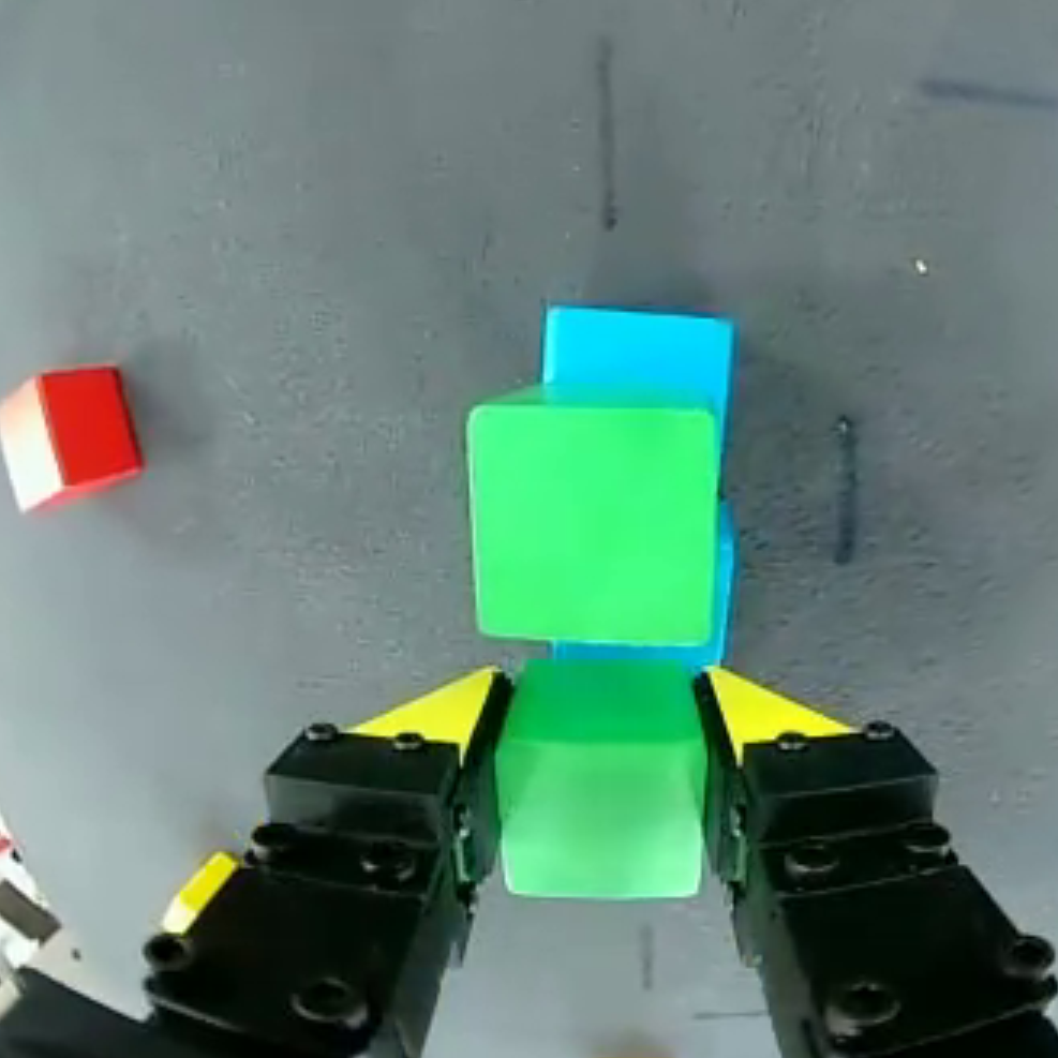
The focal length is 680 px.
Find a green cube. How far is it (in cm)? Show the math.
Pixel: (593, 487)
Edges: (474, 511), (715, 521)
Span in the image = sqrt((715 - 474)^2 + (521 - 511)^2) = 241 px
Actual span: about 2.9 cm
Depth = focal length * actual span / span in the image = 680 * 2.9 / 241 = 8.2 cm
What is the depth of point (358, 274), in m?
0.138
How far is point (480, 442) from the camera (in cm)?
7.9
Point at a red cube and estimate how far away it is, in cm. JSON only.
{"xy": [65, 429], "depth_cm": 12.7}
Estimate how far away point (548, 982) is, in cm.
16.1
